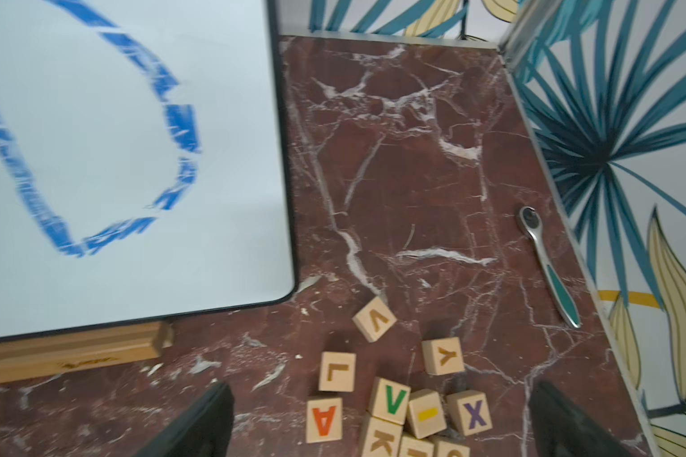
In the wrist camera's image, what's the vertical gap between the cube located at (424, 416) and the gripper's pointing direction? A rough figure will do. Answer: 18 cm down
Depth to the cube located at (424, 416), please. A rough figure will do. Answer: ~28 cm
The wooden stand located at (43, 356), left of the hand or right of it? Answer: left
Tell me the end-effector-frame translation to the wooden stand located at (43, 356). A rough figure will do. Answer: 24 cm left / 8 cm down / 9 cm forward
